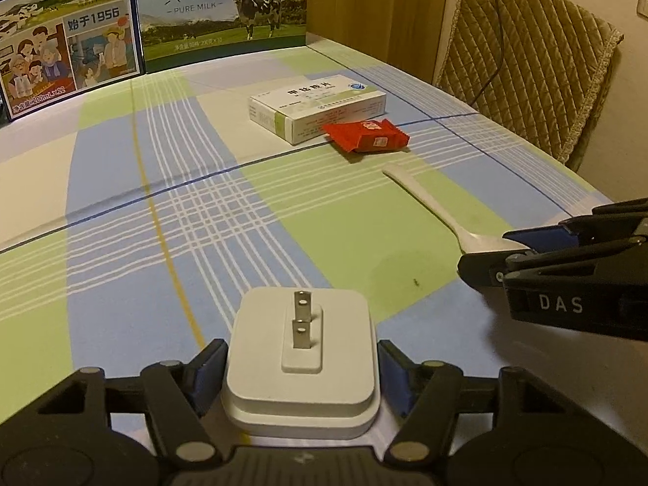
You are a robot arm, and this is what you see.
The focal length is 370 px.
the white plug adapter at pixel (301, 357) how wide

5.6 centimeters

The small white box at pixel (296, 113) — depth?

30.1 centimeters

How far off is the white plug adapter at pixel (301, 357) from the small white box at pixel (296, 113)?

23.5 centimeters

